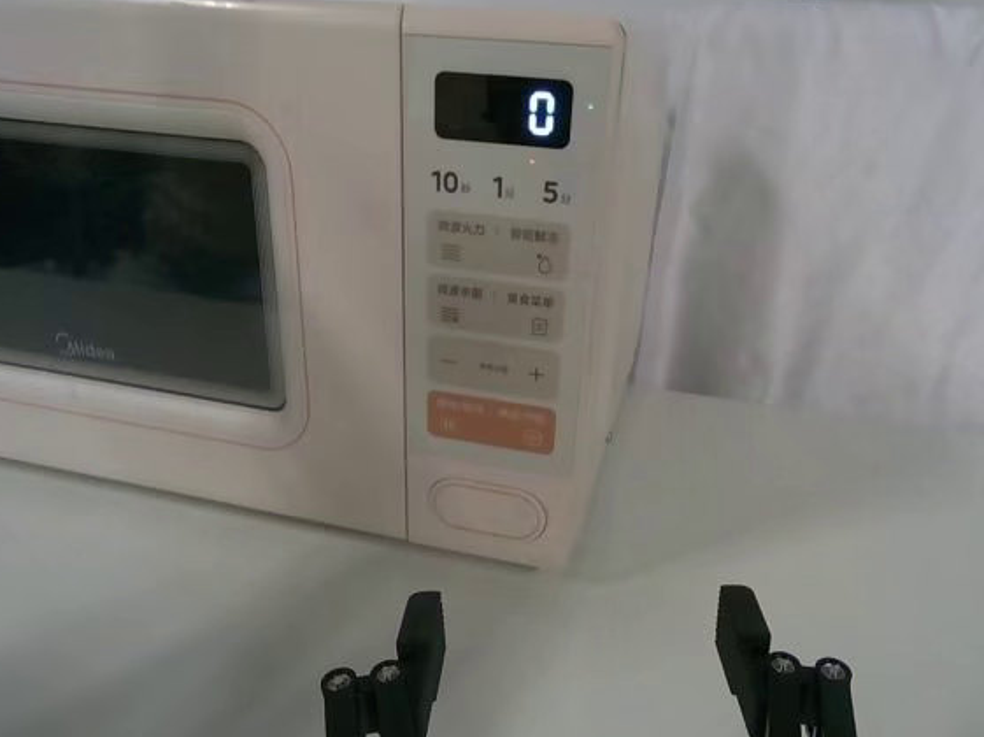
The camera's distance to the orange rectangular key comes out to 0.306 m.
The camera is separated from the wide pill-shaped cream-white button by 0.325 m.
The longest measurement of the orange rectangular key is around 0.058 m.
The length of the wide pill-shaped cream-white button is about 0.056 m.
